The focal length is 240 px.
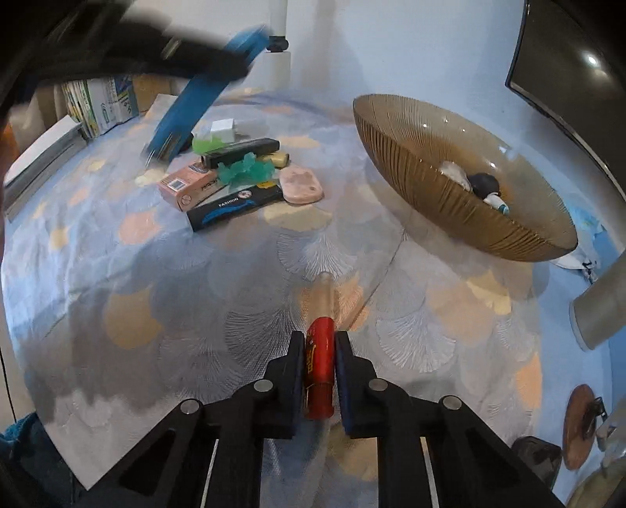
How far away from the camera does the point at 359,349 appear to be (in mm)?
131

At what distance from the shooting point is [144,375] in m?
0.108

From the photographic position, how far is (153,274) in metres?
0.148

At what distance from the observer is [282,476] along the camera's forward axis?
0.088 metres

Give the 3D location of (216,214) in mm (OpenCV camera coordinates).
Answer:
(-77, -48, 172)

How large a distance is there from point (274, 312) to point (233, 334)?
2.8 cm

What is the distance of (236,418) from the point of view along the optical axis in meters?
0.061

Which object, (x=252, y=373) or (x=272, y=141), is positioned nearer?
(x=252, y=373)

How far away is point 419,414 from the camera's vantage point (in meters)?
0.064

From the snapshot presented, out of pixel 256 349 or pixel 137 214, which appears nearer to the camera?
pixel 256 349

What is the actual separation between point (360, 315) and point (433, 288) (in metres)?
0.061

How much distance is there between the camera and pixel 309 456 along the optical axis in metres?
0.096

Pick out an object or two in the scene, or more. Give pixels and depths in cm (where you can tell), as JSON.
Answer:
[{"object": "grey cylinder", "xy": [599, 309]}, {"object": "brown coaster", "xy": [579, 426]}, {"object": "black-blue box", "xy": [235, 205], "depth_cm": 17.9}, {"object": "pink box", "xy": [188, 186], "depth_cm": 17.8}, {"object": "pink oval case", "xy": [301, 190], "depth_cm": 19.6}, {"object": "black bar", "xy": [239, 151], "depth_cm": 19.9}]

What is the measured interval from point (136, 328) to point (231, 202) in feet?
0.392

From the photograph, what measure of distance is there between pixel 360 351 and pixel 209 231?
5.52 inches

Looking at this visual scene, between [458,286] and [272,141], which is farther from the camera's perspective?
[272,141]

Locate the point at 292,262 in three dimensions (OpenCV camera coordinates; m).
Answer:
(-0.015, -0.009, 0.162)

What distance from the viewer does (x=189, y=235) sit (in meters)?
0.171
